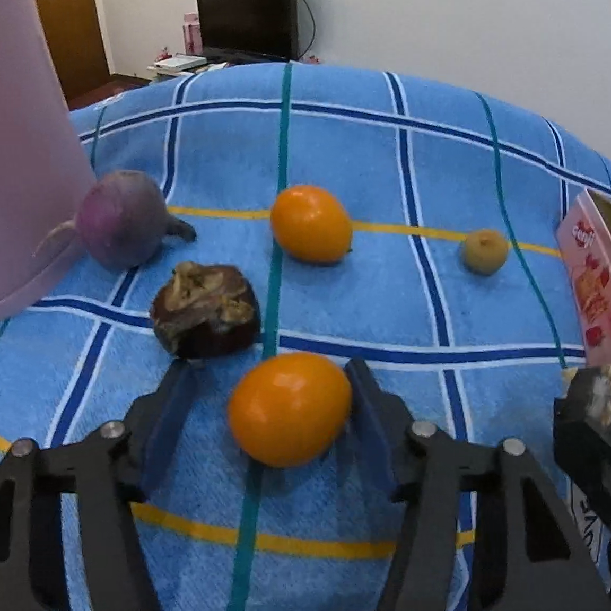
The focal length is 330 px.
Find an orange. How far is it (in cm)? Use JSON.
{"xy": [288, 407], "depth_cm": 8.6}
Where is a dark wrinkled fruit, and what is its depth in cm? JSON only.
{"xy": [204, 317], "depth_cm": 11.2}
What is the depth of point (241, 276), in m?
0.128
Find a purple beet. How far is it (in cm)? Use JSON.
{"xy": [123, 218], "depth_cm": 13.6}
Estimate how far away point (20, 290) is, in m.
0.142
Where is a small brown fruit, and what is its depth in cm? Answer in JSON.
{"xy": [483, 251], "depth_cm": 14.5}
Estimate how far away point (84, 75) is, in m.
2.845
